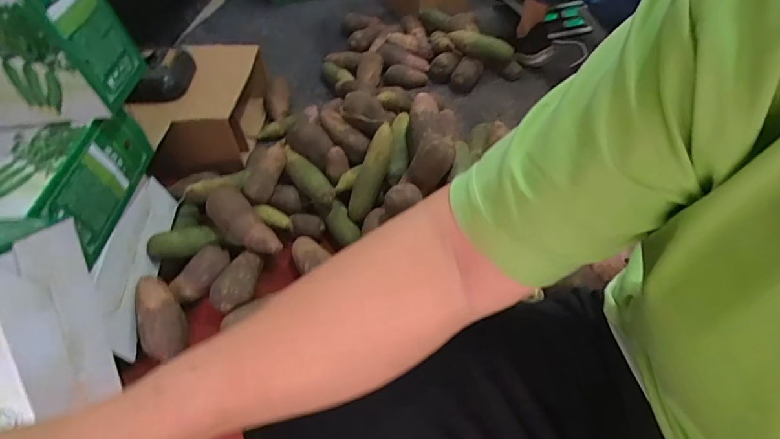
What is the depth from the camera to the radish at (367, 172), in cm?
87.4
